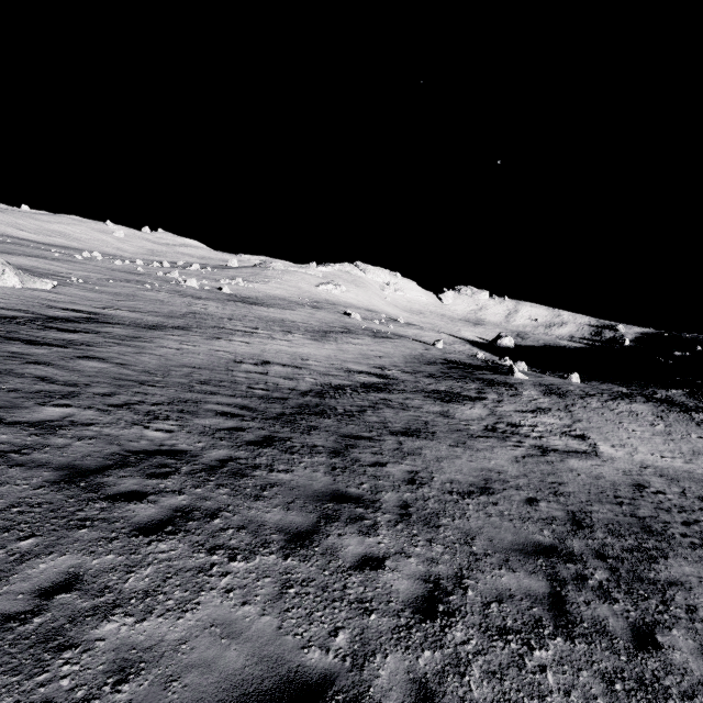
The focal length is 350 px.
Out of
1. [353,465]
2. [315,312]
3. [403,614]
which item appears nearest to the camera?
[403,614]

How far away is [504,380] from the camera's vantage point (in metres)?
29.4

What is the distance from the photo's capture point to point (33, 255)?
4928 centimetres

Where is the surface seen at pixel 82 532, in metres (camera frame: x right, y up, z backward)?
(-3.71, -2.49, -4.85)

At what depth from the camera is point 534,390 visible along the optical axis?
27.0 meters

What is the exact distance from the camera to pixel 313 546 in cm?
562

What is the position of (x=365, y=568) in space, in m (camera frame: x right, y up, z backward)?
(0.21, -3.31, -5.37)

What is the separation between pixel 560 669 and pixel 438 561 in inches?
78.1

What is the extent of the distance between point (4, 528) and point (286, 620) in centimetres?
389

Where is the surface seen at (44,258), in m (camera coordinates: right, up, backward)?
(-42.55, 12.86, -48.72)

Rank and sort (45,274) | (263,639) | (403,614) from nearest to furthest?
(263,639) → (403,614) → (45,274)

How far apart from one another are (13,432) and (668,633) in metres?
12.2

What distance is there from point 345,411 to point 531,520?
759 centimetres

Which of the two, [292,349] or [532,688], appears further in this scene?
[292,349]

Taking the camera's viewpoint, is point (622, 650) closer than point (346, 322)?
Yes

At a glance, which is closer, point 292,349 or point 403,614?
point 403,614

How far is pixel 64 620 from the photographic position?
360 cm

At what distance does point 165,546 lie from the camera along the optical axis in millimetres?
4914

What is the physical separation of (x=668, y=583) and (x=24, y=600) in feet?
33.5

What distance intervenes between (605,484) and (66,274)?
170ft

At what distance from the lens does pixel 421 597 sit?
504cm

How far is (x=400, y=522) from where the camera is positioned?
22.7ft

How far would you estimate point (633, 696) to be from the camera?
4.16m
